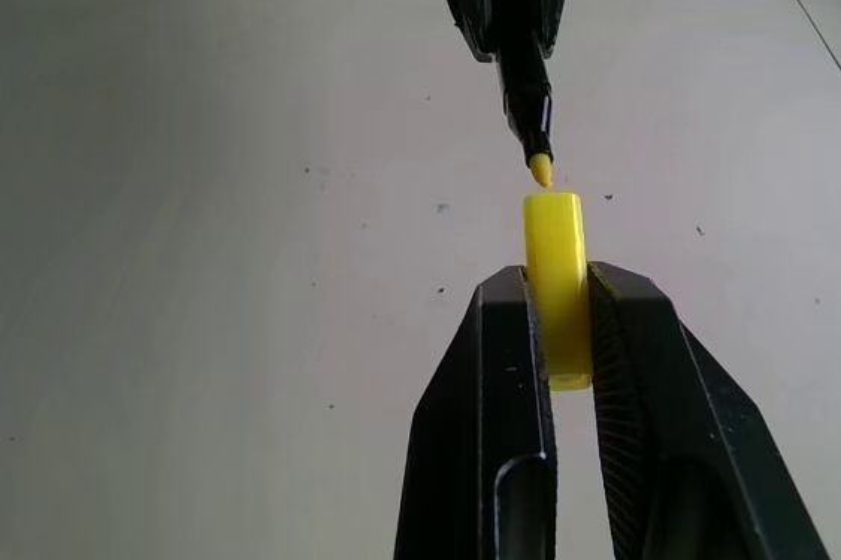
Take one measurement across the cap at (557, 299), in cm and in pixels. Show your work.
Physical size ≈ 3.3 cm
Edges: (553, 191), (562, 389)
Apparent size = sqrt((562 - 553)^2 + (389 - 191)^2) = 198 px
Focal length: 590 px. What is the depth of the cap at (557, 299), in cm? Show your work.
Distance = focal length * physical size / apparent size = 590 * 3.3 / 198 = 9.8 cm
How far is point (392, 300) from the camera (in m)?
0.21
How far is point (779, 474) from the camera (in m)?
0.06
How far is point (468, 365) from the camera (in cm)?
7.0
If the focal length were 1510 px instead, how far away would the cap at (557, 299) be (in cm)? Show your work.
Distance = focal length * physical size / apparent size = 1510 * 3.3 / 198 = 25.2 cm
